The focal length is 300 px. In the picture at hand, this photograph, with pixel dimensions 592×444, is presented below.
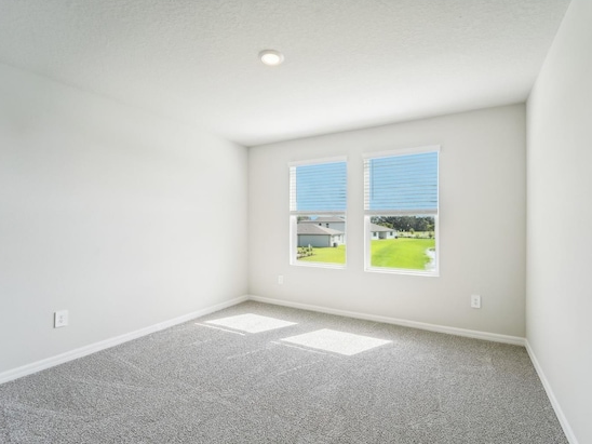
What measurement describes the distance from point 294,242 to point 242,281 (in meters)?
1.00

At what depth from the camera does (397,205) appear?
347cm

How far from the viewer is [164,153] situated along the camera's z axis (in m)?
3.50

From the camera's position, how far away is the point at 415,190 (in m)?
3.36

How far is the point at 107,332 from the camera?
297cm

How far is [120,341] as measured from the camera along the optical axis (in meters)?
3.04

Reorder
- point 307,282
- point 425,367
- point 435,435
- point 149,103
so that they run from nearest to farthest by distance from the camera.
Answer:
point 435,435 < point 425,367 < point 149,103 < point 307,282

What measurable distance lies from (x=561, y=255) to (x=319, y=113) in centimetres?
244

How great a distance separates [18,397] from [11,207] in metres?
1.34

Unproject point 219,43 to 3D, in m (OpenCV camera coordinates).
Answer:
(-0.49, -1.17, 2.03)

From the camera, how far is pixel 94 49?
7.11ft

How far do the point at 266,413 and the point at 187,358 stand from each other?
111 centimetres

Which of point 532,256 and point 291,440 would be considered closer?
point 291,440

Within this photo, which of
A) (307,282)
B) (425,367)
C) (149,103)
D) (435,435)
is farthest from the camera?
(307,282)

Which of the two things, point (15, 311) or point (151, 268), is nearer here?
point (15, 311)

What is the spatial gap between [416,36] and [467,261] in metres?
2.24

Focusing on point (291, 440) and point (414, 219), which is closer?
point (291, 440)

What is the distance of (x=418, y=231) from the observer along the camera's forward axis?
341 centimetres

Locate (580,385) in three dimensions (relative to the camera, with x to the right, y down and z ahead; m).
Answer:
(1.44, 0.82, 1.41)

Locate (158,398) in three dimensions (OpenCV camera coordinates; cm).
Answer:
(-92, 119, 209)

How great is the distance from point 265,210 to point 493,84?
3.09 m

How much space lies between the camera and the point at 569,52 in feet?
5.23

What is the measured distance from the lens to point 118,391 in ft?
7.16
